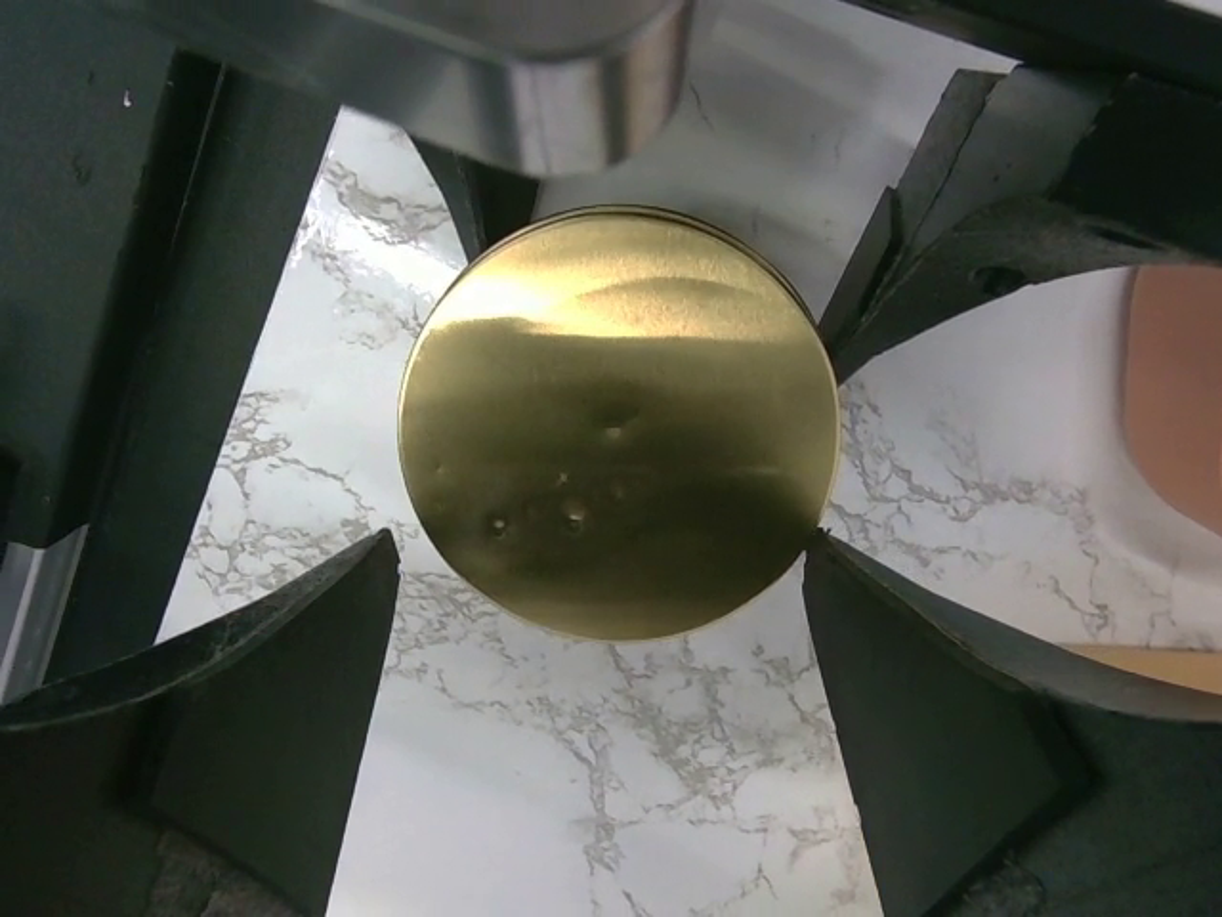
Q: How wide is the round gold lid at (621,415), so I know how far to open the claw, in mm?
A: I'd put it at 79 mm.
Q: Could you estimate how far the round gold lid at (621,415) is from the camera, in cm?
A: Close to 13.5 cm.
